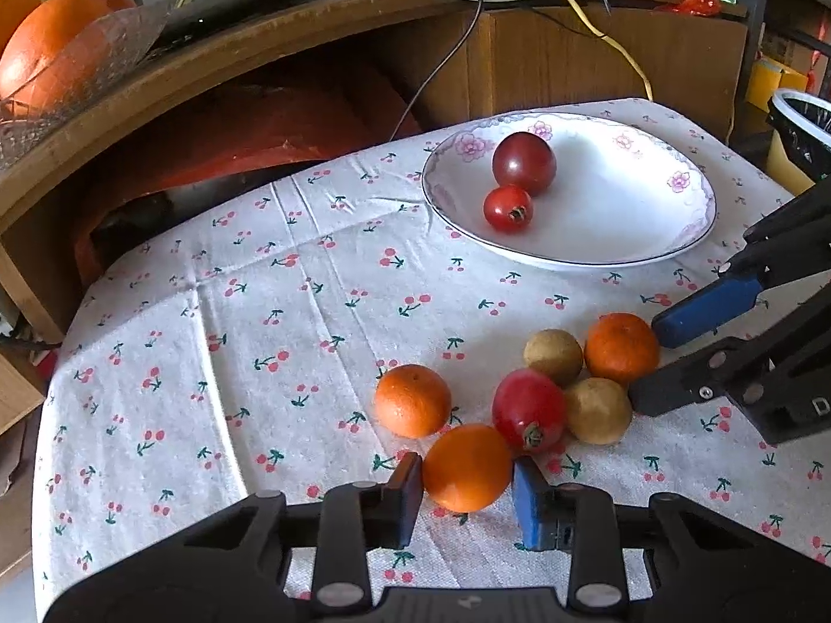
Operator: Grasp planning: width of the small orange fruit at x=467, y=468? [mm] Reply in plain English.
Robot: I'd estimate 32 mm.
Operator: Estimate depth: the small orange fruit at x=467, y=468. [mm] Reply in plain English.
Robot: Looks like 139 mm.
Operator: Please estimate how far the red tomato at x=529, y=415 lies from the small orange fruit at x=467, y=468. [mm] Reply in plain English.
Robot: Somewhere around 33 mm.
Operator: Q: distance between the small tan fruit at x=598, y=404 and the white floral plate at x=624, y=202? [mm] Reply in plain English.
Robot: My estimate is 167 mm.
